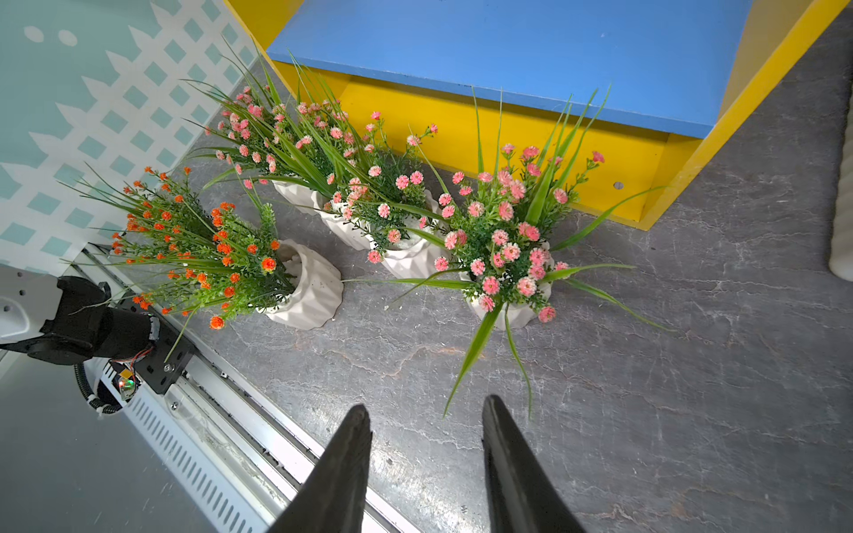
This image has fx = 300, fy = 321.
> Left or right of the claw is the white pot near (309, 308)?
left
> How far does the TCP still need to travel forward to reach the level of the white pot near (309, 308)? [centimeters] A rough figure will do.
22 cm
